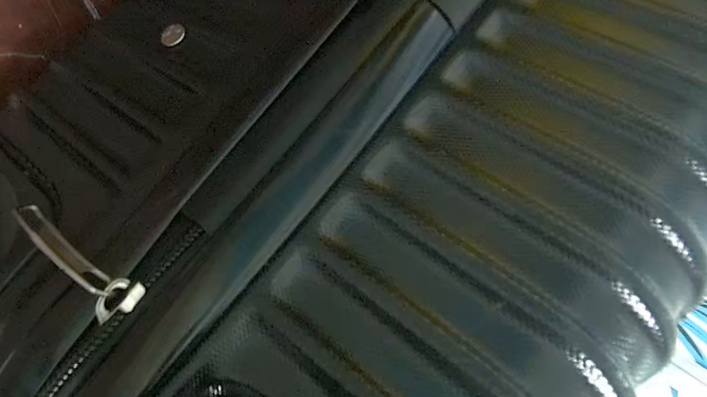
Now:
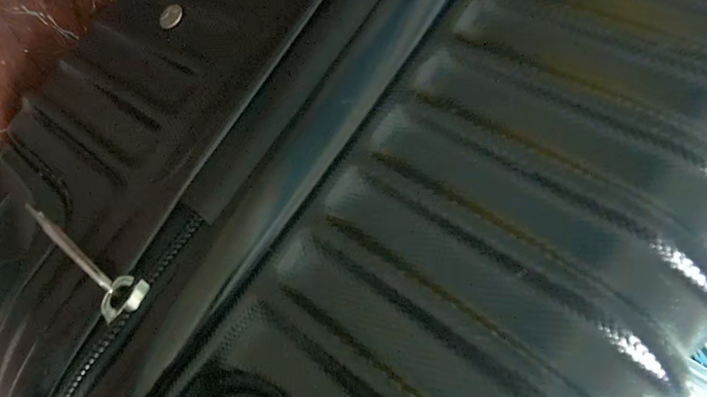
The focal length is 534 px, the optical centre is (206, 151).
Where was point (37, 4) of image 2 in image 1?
out of view
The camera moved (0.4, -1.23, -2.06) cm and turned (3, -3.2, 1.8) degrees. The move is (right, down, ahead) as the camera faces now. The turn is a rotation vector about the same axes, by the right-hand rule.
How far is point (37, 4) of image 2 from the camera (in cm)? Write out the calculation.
In image 1: out of view, so can't triangulate
Depth: about 22.1 cm
